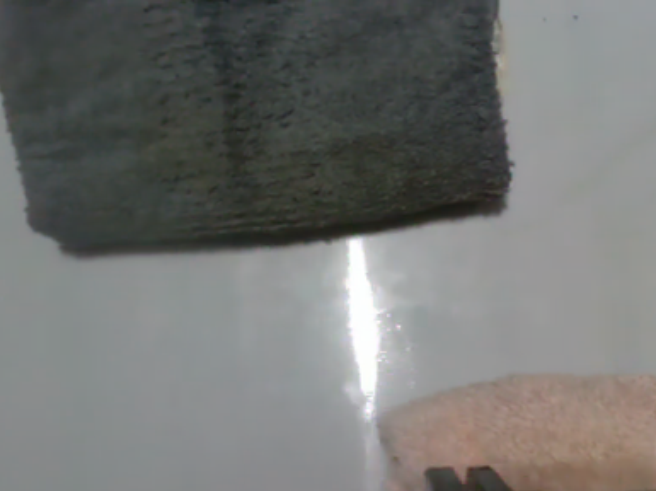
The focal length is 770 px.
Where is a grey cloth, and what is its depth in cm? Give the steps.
Location: (244, 121)
Edges: (9, 125), (503, 125)
Size in the image = 503 - 9 = 494 px
Actual size ≈ 18.6 cm
Depth = focal length * actual size / size in the image = 770 * 18.6 / 494 = 29.0 cm
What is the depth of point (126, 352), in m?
0.327
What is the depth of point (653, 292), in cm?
31.5
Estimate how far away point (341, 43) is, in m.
0.290
